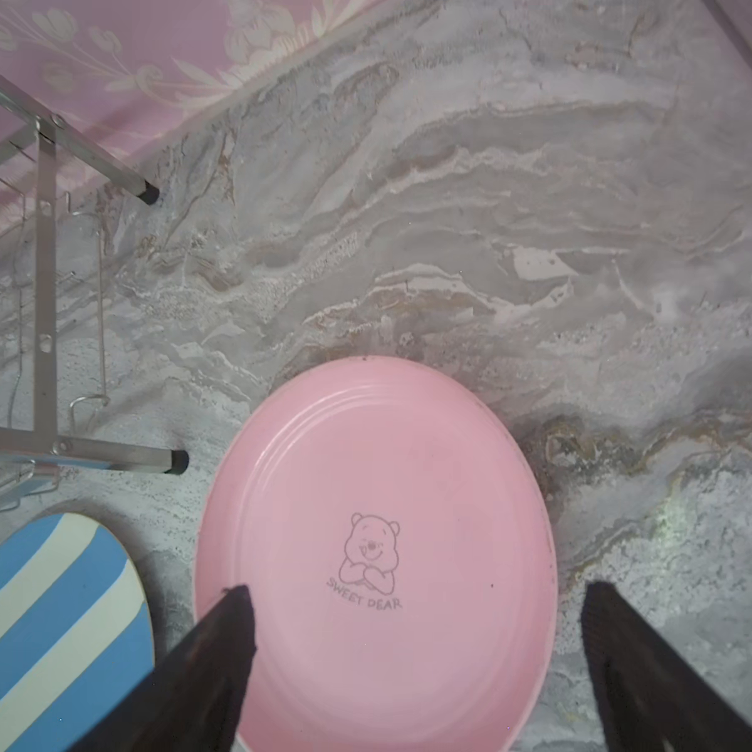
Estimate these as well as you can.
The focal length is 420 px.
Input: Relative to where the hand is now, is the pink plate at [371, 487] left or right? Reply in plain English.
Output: Left, I think.
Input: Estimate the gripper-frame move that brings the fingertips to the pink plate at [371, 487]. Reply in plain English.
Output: Go 2.4 cm left, 8.5 cm down and 13.2 cm forward.
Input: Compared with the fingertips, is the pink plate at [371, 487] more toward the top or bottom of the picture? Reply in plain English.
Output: The pink plate at [371, 487] is nearer the top of the picture than the fingertips.
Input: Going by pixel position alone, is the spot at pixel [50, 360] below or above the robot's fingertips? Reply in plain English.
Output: In the camera image, the spot at pixel [50, 360] is above the robot's fingertips.
